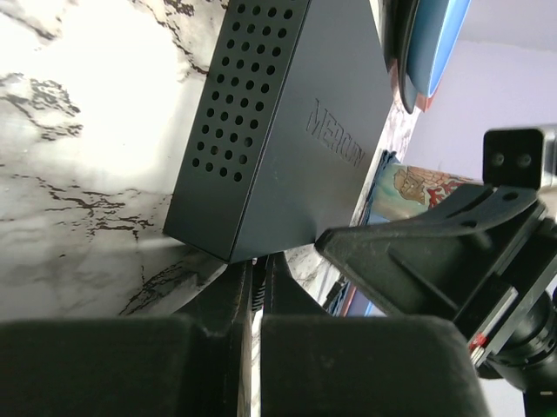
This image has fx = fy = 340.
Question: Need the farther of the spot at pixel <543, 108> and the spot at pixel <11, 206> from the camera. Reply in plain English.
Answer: Of the spot at pixel <543, 108> and the spot at pixel <11, 206>, the more distant from the viewpoint is the spot at pixel <543, 108>.

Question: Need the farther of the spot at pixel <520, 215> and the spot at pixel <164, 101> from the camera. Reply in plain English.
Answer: Of the spot at pixel <520, 215> and the spot at pixel <164, 101>, the more distant from the viewpoint is the spot at pixel <520, 215>.

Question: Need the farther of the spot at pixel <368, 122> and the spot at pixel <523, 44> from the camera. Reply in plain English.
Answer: Of the spot at pixel <368, 122> and the spot at pixel <523, 44>, the more distant from the viewpoint is the spot at pixel <523, 44>.

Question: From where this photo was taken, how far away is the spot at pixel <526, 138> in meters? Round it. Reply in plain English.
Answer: The picture puts the spot at pixel <526, 138> at a depth of 0.21 m.

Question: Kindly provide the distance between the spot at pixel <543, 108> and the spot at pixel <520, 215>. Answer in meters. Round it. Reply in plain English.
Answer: Going straight from the spot at pixel <543, 108> to the spot at pixel <520, 215> covers 0.60 m.

